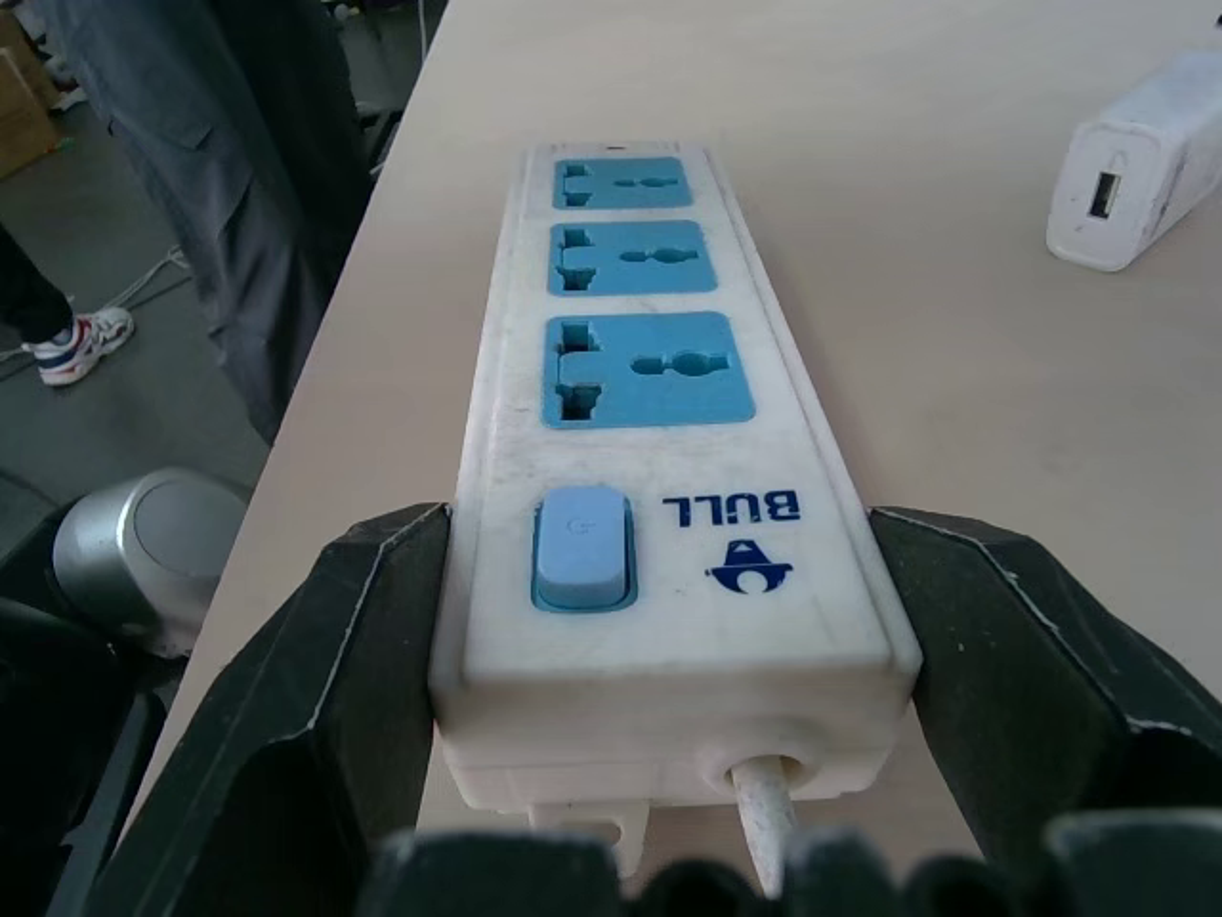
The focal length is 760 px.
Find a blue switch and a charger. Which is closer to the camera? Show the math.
Blue switch: pixel (583, 551), depth ≈ 9.0 cm
Charger: pixel (1148, 153), depth ≈ 17.6 cm
Compare the depths: 9.0 < 17.6
Answer: blue switch
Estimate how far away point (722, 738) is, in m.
0.087
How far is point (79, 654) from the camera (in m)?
0.305
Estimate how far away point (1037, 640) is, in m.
0.066
